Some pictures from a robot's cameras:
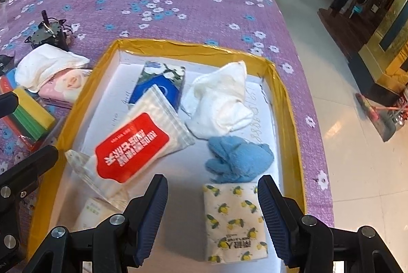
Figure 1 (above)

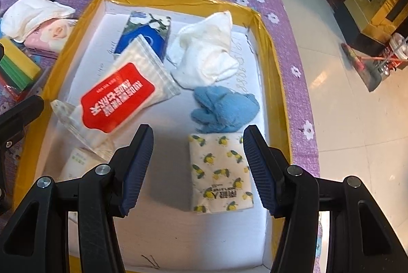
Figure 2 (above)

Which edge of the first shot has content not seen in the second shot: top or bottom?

top

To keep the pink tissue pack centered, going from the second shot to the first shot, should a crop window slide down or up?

down

